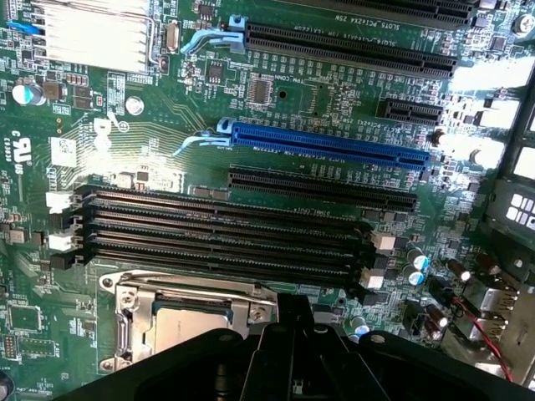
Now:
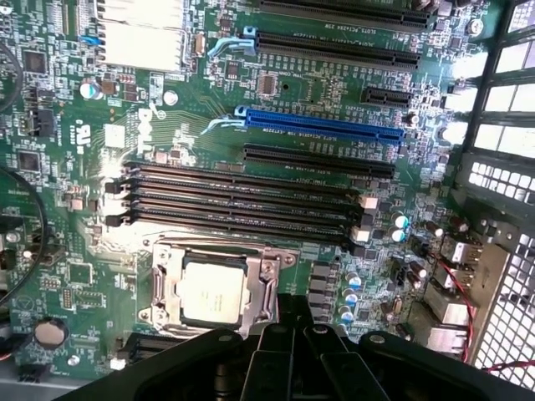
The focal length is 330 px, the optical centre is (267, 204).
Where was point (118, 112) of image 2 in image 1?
[67, 122]
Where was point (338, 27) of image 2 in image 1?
[352, 19]
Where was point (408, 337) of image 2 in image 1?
hidden
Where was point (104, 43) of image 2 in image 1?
[43, 33]
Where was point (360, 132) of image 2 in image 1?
[377, 155]
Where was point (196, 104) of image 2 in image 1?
[167, 115]
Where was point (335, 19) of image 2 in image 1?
[348, 9]
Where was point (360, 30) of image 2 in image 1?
[380, 24]
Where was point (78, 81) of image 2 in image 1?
[11, 81]
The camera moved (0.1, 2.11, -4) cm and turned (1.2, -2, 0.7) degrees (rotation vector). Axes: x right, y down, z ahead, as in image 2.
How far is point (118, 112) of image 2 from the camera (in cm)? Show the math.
Same point in image 1: (67, 122)
Lens distortion: small
With the camera's turn undone = (67, 122) rotated by (-1.2, 2, -0.7) degrees = (82, 133)
Parallax in x = 82 - 118 = -36 px
Pixels from centre = 82 - 267 = -185 px
Depth = (focal length * move right - pixels from centre * move ahead) / parallax = (330 * 0.1 - (-185) * (-4)) / (-36) = (33 - 740) / (-36) = -707 / (-36) = 19.6 cm
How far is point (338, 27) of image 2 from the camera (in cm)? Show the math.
Same point in image 1: (352, 19)
Lens distortion: small
With the camera's turn undone = (352, 19) rotated by (-1.2, 2, -0.7) degrees = (361, 25)
Parallax in x = 361 - 338 = 23 px
Pixels from centre = 361 - 267 = 94 px
Depth = (focal length * move right - pixels from centre * move ahead) / parallax = (330 * 0.1 - 94 * (-4)) / 23 = (33 - (-376)) / 23 = 409 / 23 = 17.8 cm
